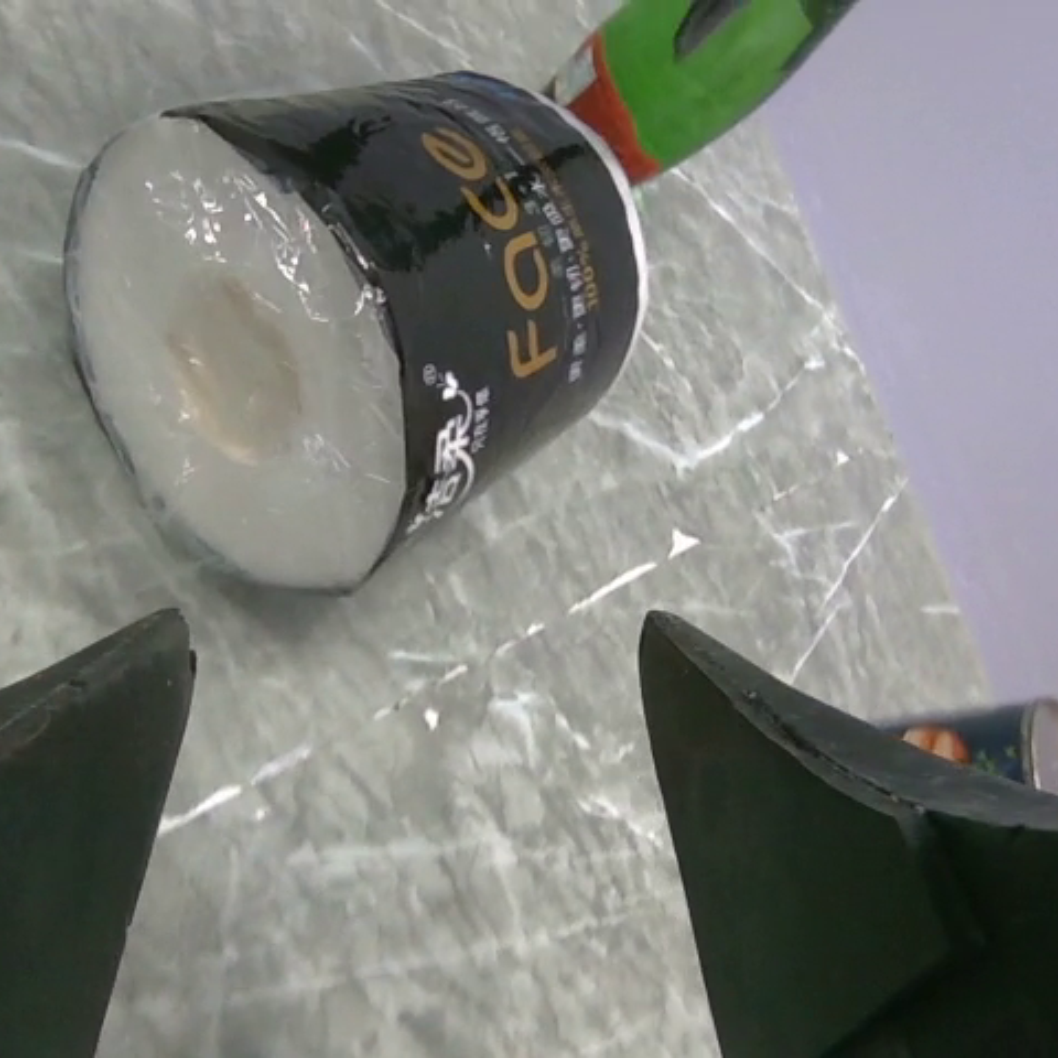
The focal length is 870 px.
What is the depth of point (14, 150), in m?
0.22
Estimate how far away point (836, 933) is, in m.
0.07
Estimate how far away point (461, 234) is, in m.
0.16
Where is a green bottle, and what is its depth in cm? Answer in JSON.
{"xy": [673, 71], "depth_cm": 34.0}
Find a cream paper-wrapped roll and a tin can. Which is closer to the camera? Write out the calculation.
Cream paper-wrapped roll: pixel (349, 298), depth ≈ 14.5 cm
Tin can: pixel (1030, 743), depth ≈ 26.9 cm
Comparison: 14.5 < 26.9
Closer: cream paper-wrapped roll
